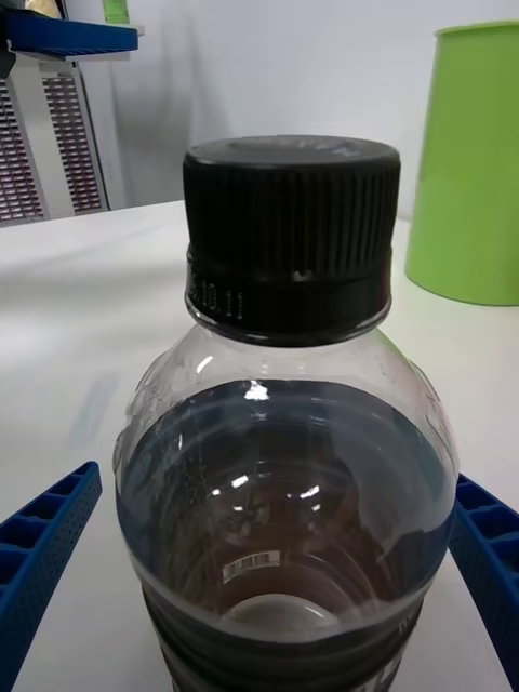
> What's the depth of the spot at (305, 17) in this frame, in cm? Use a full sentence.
Along the camera's viewing axis, the spot at (305, 17) is 73.5 centimeters out.
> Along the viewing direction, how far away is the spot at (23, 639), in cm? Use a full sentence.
In camera coordinates, the spot at (23, 639) has a depth of 9.3 centimeters.
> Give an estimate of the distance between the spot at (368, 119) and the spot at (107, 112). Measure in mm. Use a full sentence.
From the spot at (368, 119) to the spot at (107, 112) it is 2118 millimeters.
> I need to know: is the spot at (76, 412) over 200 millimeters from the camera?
Yes.
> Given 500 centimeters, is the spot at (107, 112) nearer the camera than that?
Yes.
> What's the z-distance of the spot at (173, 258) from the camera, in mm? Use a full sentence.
The camera is separated from the spot at (173, 258) by 535 millimeters.
